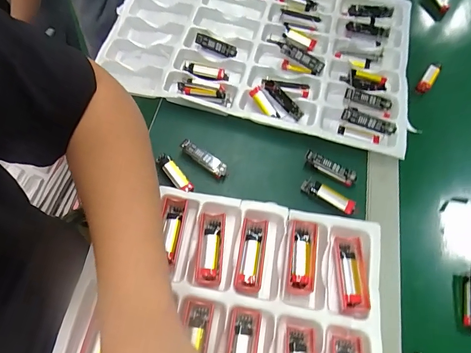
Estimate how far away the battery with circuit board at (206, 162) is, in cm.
43.9
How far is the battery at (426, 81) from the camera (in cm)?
52.8
